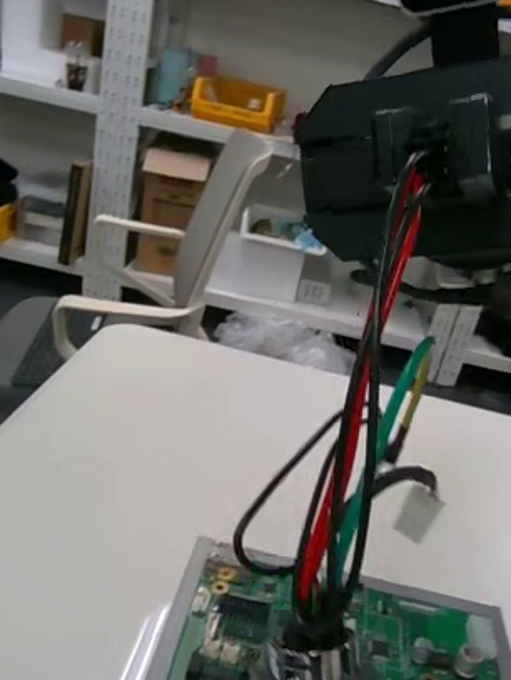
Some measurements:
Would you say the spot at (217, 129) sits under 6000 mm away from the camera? yes
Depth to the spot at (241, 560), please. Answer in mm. 375 mm
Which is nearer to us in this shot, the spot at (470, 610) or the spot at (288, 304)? the spot at (470, 610)
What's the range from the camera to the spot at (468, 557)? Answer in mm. 651 mm
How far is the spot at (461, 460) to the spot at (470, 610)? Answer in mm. 470 mm
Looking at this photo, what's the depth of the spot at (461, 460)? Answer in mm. 828 mm
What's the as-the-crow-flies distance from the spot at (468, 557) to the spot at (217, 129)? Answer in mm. 2102 mm
